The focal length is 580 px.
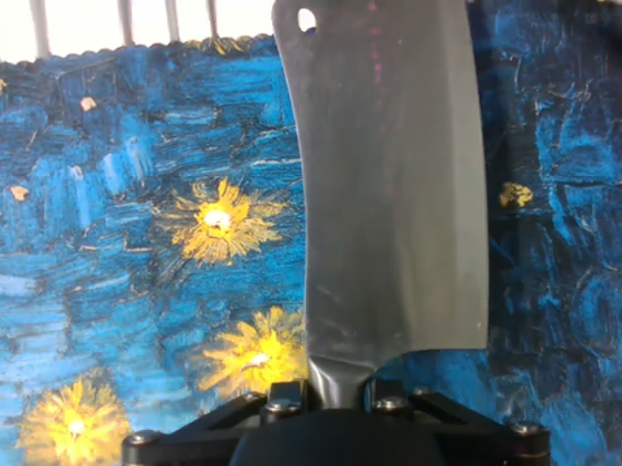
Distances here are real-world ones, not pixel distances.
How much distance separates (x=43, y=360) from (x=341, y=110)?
184 millimetres

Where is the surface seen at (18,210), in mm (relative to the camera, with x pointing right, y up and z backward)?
(-134, 11, -280)

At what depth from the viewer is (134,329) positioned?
0.281 metres

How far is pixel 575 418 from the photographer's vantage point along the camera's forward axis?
28.1 centimetres

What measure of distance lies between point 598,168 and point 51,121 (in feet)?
0.846

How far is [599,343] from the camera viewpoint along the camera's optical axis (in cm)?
27.9

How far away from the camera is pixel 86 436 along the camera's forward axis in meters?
0.285

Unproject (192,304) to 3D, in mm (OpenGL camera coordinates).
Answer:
(-56, -34, -281)

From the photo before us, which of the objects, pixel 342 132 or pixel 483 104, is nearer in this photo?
pixel 342 132

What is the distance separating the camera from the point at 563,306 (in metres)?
0.279

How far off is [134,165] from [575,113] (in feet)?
0.689

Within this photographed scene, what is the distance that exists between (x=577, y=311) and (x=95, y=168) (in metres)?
0.239

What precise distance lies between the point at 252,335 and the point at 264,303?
0.055 feet

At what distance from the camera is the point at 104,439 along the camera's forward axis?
0.285m

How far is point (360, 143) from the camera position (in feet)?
0.719

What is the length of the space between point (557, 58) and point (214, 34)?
0.162 meters

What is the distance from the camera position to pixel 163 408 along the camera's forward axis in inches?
11.16

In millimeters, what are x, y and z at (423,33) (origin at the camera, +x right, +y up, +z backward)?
(43, 76, -220)

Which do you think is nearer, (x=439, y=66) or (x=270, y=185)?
(x=439, y=66)

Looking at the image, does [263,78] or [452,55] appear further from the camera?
[263,78]

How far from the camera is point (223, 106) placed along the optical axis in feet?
0.905
